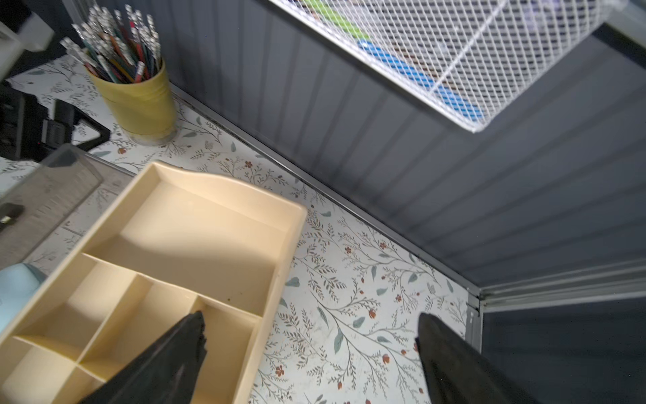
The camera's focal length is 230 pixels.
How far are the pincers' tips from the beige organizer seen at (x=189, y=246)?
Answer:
approx. 16.8 cm
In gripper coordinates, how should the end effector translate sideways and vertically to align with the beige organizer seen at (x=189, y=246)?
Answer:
left 11.9 cm, down 4.5 cm
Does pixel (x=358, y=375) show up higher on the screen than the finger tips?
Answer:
no
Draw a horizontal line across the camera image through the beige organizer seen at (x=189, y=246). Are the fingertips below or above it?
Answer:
below
